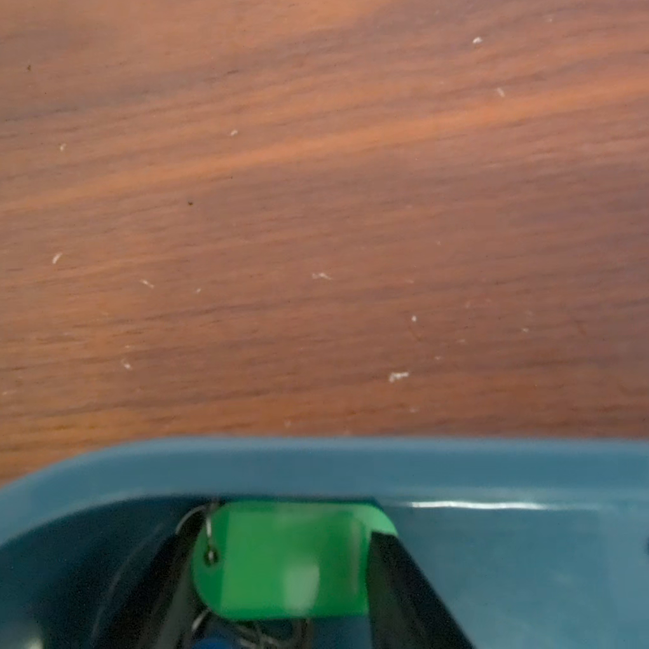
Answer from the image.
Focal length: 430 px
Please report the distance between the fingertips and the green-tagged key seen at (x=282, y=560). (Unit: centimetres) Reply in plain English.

Roughly 1.6 cm.

